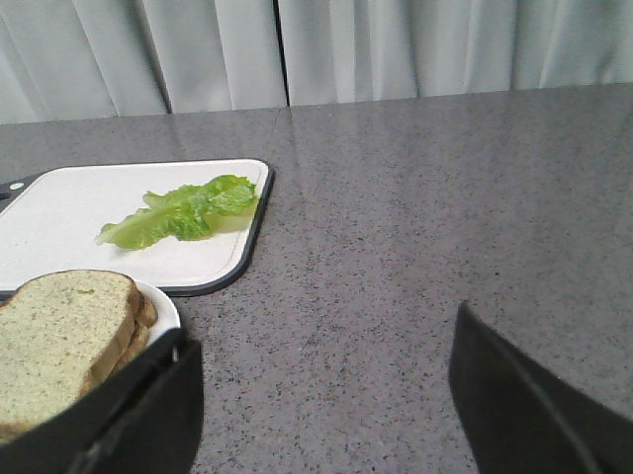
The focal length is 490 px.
how far away is the point at <556, 81> from the point at <72, 50>
Answer in mm.
approximately 724 mm

Find the distance between the point at <271, 367> and the point at <53, 168>. Answer in mm.
approximately 484 mm

Which is the closer of the two, the point at <271, 367> or the point at <53, 168>?
the point at <271, 367>

What's the as-the-crow-flies distance from the point at <486, 234> to the point at <481, 239> in mm?
approximately 10 mm

